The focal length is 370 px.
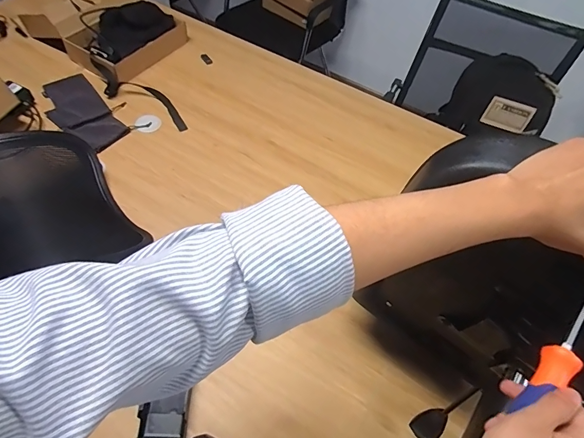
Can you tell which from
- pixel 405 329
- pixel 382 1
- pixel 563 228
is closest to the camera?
pixel 563 228

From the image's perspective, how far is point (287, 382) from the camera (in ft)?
2.286

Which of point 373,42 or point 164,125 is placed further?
point 373,42

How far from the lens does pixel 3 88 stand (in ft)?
2.756

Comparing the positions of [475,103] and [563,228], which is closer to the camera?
[563,228]

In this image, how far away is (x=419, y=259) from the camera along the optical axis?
10.98 inches

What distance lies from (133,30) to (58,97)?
33.3cm

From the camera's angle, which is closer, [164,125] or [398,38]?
[164,125]

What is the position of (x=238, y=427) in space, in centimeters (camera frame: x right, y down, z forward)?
(-9.4, 36.3, 64.2)

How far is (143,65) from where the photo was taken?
3.708ft

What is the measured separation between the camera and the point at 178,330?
208 mm

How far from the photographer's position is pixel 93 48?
42.56 inches

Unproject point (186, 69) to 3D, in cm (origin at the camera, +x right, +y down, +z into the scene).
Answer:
(-33.8, -48.0, 117.9)

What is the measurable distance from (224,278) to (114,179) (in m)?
0.786

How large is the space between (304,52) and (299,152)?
3.555 ft

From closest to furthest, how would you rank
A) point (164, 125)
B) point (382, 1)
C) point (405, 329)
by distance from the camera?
point (405, 329) < point (164, 125) < point (382, 1)

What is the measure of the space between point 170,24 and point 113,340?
1.290 m

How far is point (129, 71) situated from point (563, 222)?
3.764 ft

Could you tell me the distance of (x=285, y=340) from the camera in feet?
2.376

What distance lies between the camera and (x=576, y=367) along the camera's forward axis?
322 mm

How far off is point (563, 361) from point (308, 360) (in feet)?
1.528

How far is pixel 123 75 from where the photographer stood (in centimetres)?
107.4

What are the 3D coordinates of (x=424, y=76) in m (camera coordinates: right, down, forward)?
(0.496, -0.536, 1.418)
